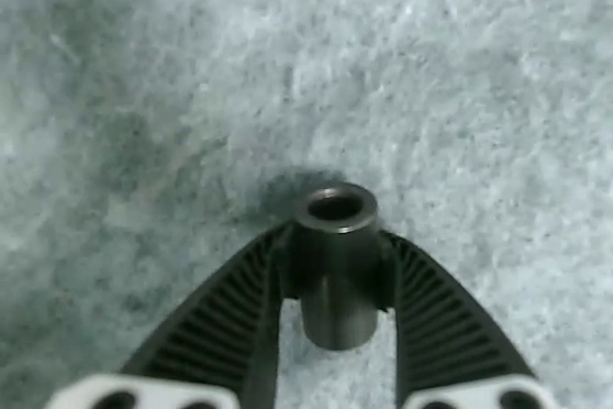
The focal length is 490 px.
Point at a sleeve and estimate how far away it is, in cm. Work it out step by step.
Pixel: (336, 278)
Opposite edges: (313, 192), (359, 345)
Apparent size = √((359 − 313)² + (345 − 192)²) = 160 px
Actual size ≈ 3.8 cm
Distance = focal length × actual size ÷ apparent size = 490 × 3.8 ÷ 160 = 11.6 cm
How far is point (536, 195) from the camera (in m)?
0.13
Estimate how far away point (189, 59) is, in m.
0.14
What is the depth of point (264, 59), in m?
0.14
